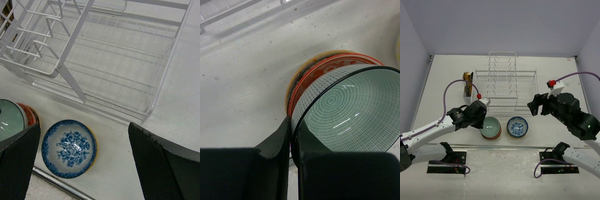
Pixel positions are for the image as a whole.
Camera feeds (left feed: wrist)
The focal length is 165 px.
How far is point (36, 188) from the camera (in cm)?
41.0
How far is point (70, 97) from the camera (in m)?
0.46
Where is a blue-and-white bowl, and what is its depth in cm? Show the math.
Location: (69, 147)
Opposite edges: (48, 129), (88, 168)
Span in pixels = √((88 - 48)² + (168 - 129)²) = 56 px
Real span ≈ 11.8 cm
Depth = focal length · real span / span in pixels = 165 · 11.8 / 56 = 34.8 cm
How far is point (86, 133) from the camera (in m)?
0.36
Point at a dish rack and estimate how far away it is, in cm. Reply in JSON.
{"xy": [124, 71], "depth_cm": 45.1}
